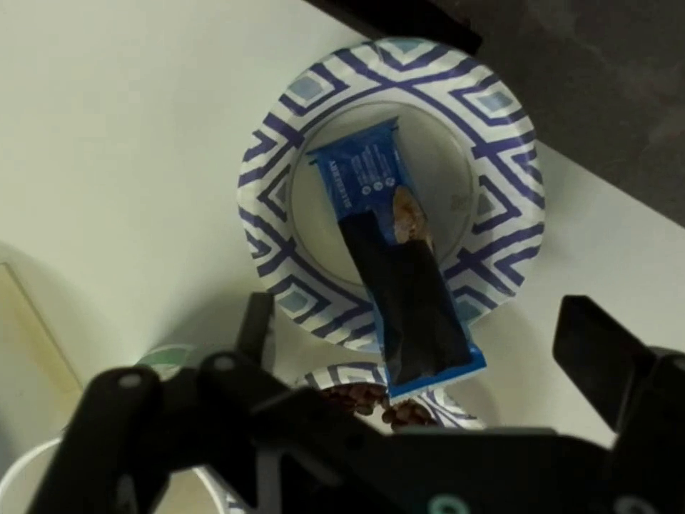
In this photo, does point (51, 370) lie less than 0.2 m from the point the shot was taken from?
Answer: No
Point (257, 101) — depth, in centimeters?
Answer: 27.0 cm from the camera.
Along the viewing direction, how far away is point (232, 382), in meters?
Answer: Its depth is about 0.107 m.
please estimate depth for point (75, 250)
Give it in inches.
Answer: 11.1 in or so.
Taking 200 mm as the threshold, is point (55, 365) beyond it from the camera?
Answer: Yes
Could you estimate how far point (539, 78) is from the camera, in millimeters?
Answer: Looks like 986 mm.
